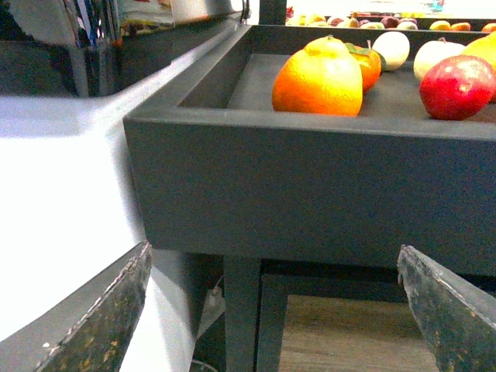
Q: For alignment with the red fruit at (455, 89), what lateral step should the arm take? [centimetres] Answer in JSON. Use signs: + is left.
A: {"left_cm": -20.1}
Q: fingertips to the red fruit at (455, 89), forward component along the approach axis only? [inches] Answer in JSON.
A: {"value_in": 9.4}
